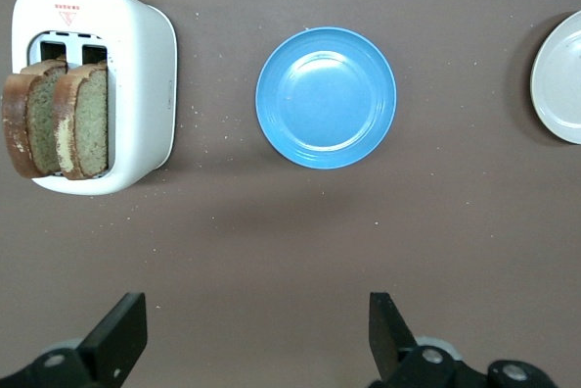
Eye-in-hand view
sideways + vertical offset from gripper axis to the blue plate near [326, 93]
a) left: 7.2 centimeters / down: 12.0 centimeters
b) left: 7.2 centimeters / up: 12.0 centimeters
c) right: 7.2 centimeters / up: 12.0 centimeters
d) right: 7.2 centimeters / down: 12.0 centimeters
c
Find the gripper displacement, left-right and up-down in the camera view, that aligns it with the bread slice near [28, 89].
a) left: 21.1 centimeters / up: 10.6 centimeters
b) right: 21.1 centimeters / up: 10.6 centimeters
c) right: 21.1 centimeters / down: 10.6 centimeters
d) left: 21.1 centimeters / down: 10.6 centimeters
a
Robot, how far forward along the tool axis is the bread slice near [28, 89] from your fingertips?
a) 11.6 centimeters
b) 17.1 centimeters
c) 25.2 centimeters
b
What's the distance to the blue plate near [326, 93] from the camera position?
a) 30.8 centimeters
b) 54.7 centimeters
b
